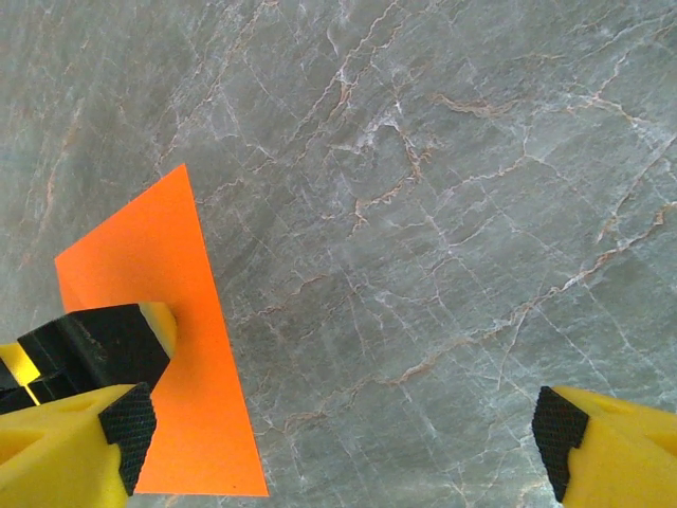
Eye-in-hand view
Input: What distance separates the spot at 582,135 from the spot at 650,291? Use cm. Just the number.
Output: 5.2
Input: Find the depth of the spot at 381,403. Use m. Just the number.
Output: 0.175
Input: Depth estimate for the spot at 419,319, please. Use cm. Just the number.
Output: 16.4
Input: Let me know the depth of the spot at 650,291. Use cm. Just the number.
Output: 12.2
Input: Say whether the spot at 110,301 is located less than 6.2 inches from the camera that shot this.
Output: nope
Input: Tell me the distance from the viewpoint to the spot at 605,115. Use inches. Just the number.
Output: 5.0
